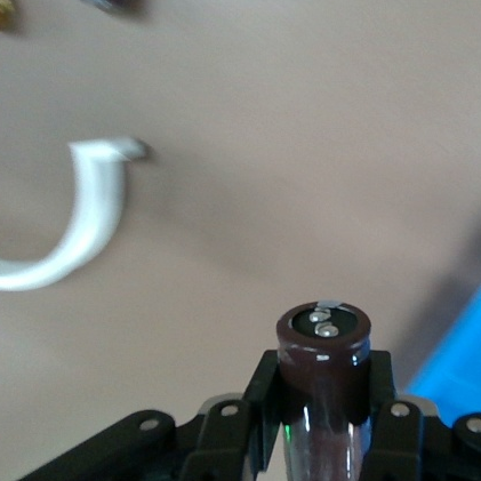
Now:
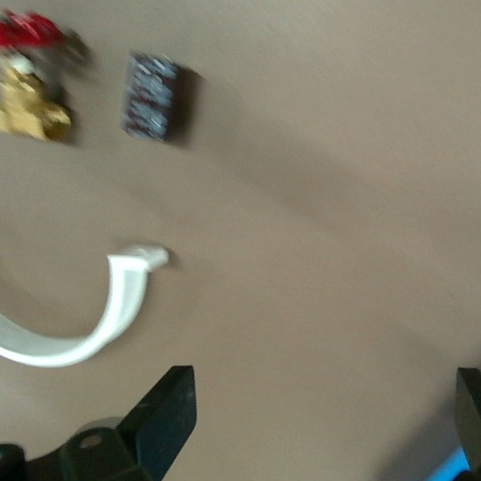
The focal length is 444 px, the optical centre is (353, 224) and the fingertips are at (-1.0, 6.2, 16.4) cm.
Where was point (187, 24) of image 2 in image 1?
out of view
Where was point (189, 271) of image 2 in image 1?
[165, 162]
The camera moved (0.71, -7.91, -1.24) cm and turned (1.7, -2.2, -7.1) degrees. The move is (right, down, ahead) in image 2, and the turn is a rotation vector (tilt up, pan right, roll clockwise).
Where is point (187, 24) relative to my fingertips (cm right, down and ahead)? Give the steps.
Match in image 1: out of view, so can't triangulate
Estimated depth ≈ 26.7 cm
Right of the camera = (x - centre x) · depth / focal length = (187 - 353) · 26.7 / 444 = -10.0 cm
Down from the camera = (y - centre y) · depth / focal length = (24 - 224) · 26.7 / 444 = -12.0 cm
From the fingertips = (right, down, depth) - fingertips = (-10.0, -12.0, 26.7) - (-1.0, 6.2, 16.4) = (-9.0, -18.2, 10.3) cm
Would closing now pinch that exact spot? no
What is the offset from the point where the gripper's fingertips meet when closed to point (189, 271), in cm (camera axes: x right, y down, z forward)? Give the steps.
Match in image 1: (165, 162)
Lens distortion: small
Corrected for the turn = (165, 162) rotated by (-1.7, 2.2, 7.1) degrees = (194, 155)
Parallax in y = 155 - 271 = -116 px
Pixels from centre = 155 - 224 = -69 px
Depth = (focal length · move down - pixels from centre · move ahead) / parallax = (444 · (-7.91) - (-69) · (-1.24)) / (-116) = (-3512.04 - 85.56) / (-116) = -3597.6 / (-116) = 31.0 cm
Right of the camera = (x - centre x) · depth / focal length = (189 - 353) · 31.0 / 444 = -11.5 cm
Down from the camera = (y - centre y) · depth / focal length = (271 - 224) · 31.0 / 444 = 3.3 cm
From the fingertips = (right, down, depth) - fingertips = (-11.5, 3.3, 31.0) - (-1.0, 6.2, 16.4) = (-10.5, -2.9, 14.6) cm
Would closing now pinch that exact spot? no
